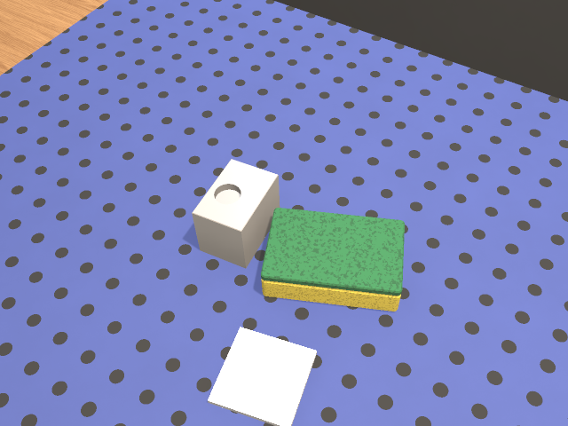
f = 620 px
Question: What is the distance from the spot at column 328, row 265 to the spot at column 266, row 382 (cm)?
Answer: 9.7

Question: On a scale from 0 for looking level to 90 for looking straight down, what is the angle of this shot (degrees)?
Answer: 51

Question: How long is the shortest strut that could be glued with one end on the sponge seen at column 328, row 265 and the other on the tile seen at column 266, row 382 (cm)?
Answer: 3.3

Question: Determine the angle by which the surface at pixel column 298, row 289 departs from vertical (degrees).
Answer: 2

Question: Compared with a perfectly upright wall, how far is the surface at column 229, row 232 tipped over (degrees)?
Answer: 0

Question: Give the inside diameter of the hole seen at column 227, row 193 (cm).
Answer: 2.2

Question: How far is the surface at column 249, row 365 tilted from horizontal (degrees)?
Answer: 0

